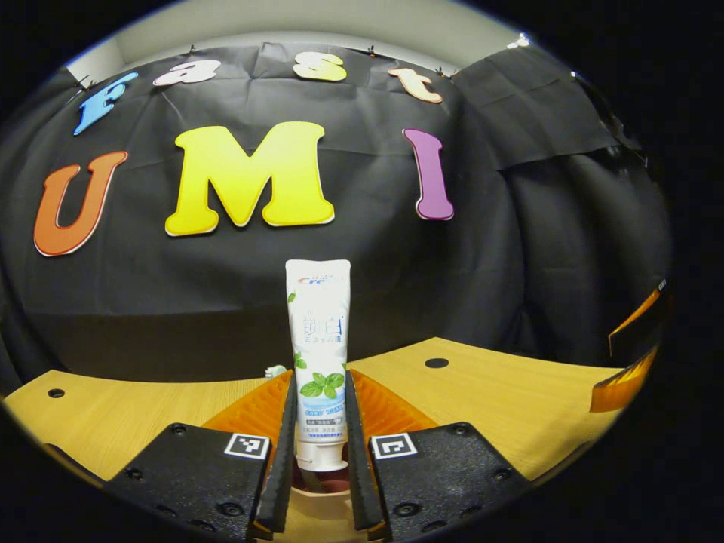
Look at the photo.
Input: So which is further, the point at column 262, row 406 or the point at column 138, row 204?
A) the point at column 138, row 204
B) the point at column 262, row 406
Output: A
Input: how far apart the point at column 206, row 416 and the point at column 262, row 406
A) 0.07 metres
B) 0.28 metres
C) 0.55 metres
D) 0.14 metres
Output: B
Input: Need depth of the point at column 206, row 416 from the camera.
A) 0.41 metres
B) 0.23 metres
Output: B
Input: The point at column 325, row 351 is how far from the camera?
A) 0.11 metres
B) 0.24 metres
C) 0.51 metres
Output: A
